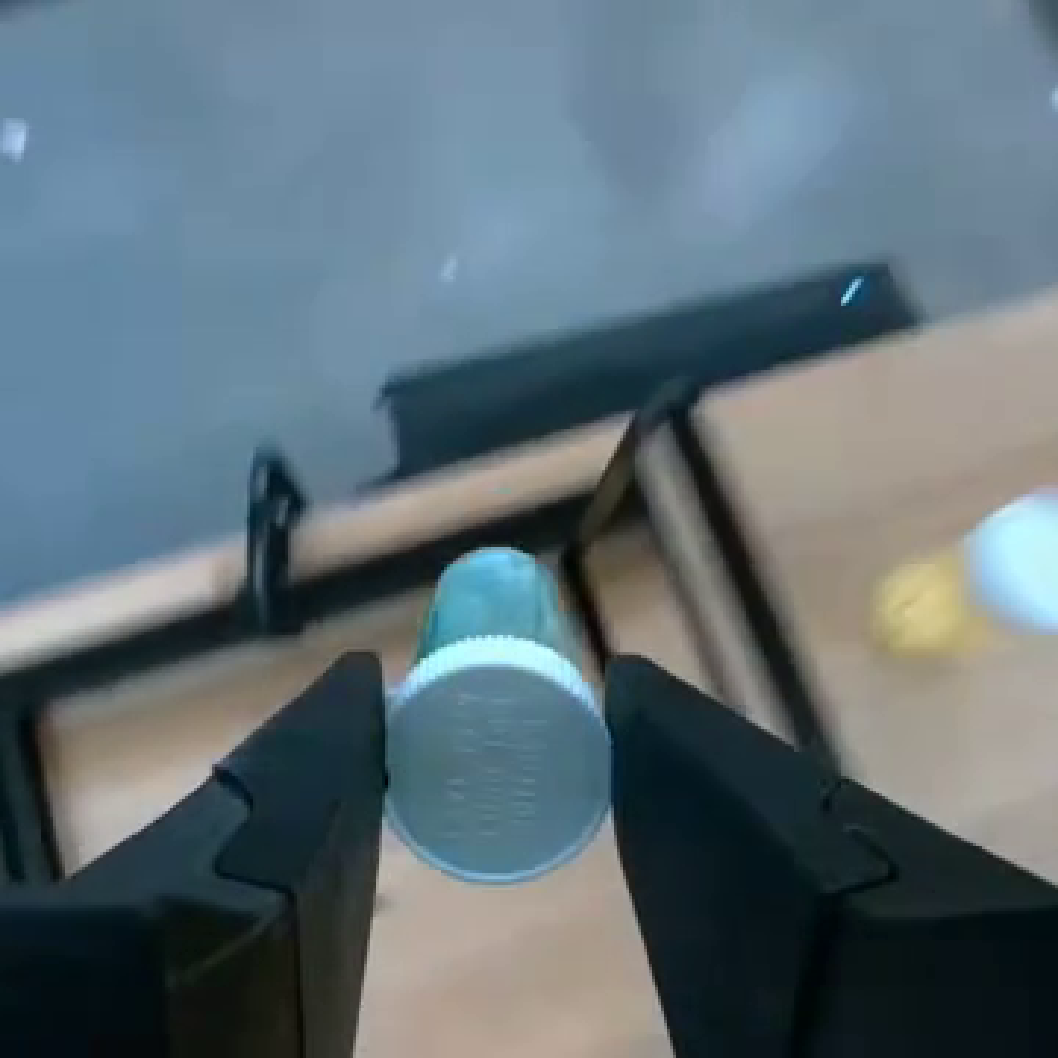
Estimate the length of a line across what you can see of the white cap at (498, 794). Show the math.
Physical size ≈ 2.7 cm
Endpoints: (498, 636), (498, 883)
Apparent size = 883 − 636 = 247 px
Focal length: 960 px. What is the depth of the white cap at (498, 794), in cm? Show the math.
Distance = focal length × physical size / apparent size = 960 × 2.7 / 247 = 10.5 cm
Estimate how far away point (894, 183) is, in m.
1.371
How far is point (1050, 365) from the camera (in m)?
0.260
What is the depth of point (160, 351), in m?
1.368
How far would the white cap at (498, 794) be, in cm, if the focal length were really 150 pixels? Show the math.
Distance = focal length × physical size / apparent size = 150 × 2.7 / 247 = 1.6 cm
